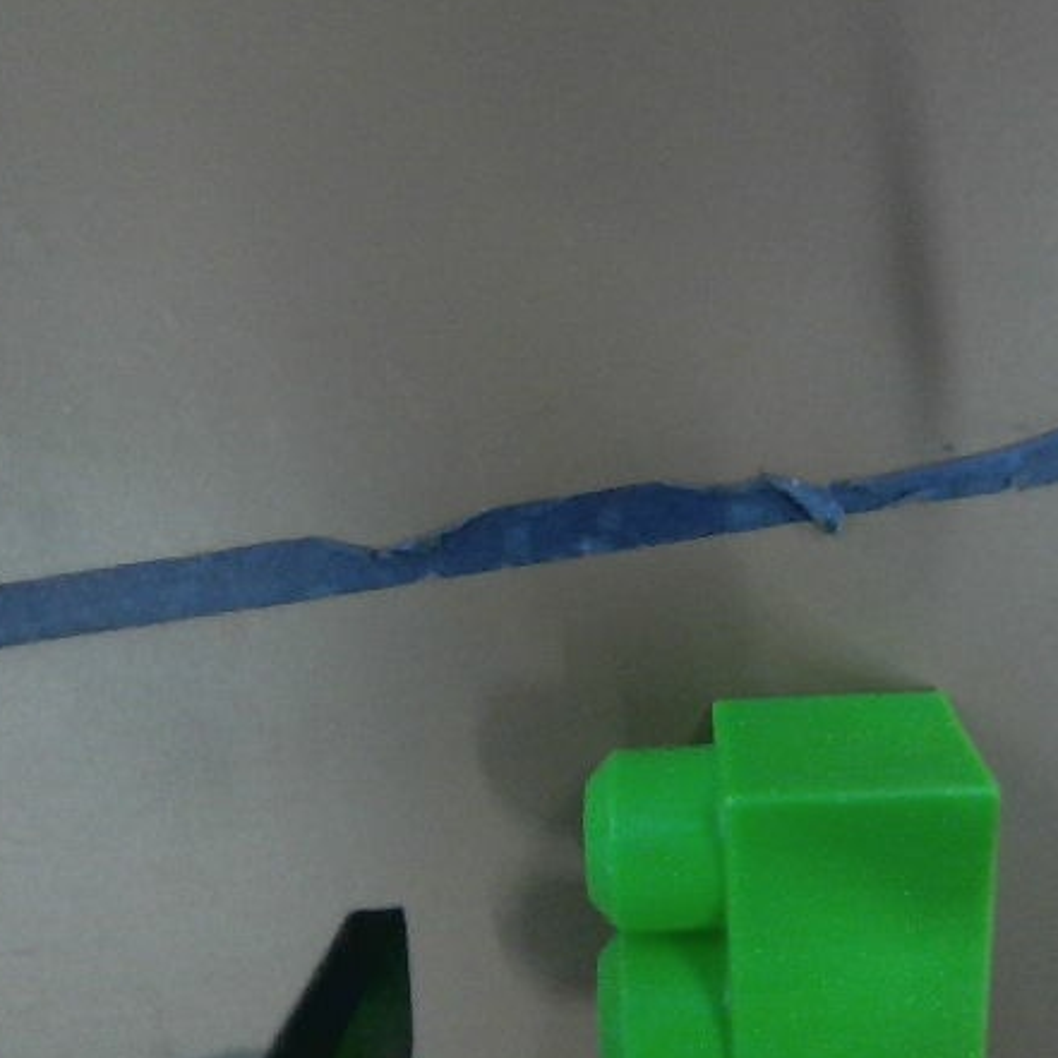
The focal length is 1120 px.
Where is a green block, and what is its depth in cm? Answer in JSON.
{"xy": [790, 876], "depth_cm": 15.3}
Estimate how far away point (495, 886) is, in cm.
19.1
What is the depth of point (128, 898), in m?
0.190
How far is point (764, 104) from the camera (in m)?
0.154
